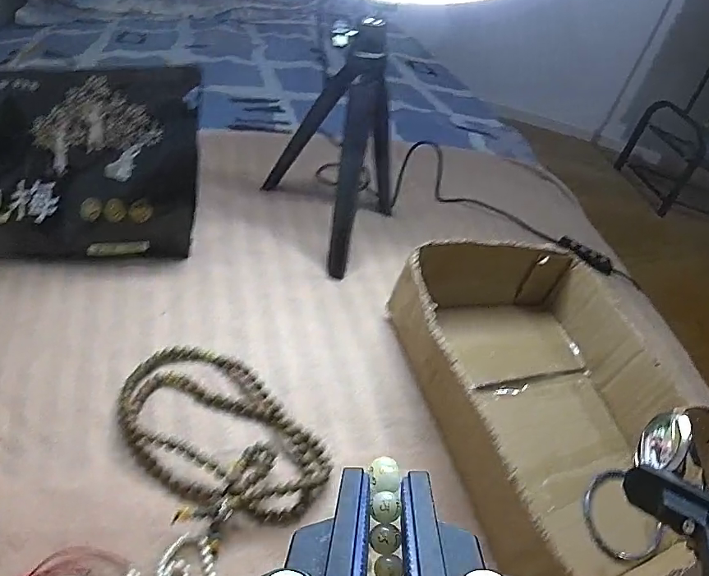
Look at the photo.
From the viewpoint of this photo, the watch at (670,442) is 168 mm away.
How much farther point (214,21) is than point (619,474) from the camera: 627 mm.
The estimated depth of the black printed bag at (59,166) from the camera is 313 mm.
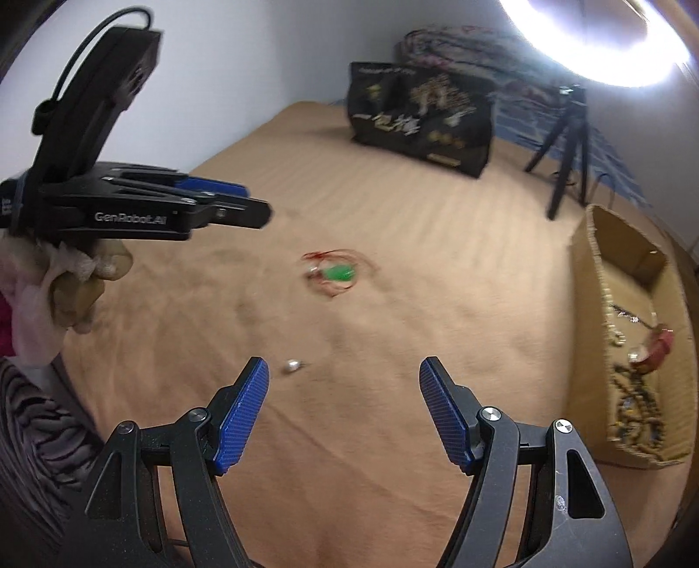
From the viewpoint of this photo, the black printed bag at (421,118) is 324 mm away.
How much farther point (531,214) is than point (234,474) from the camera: 131 mm.
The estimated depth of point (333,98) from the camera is 678 mm.
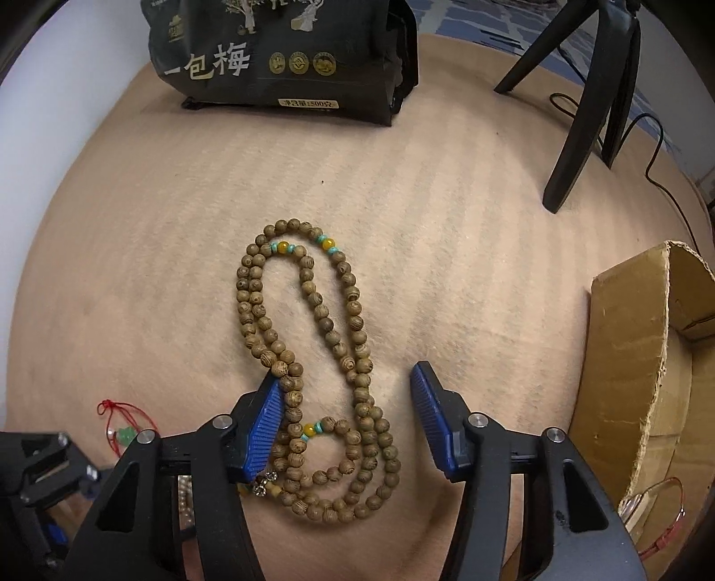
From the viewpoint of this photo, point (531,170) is 121 mm away.
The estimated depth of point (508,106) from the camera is 138 mm.
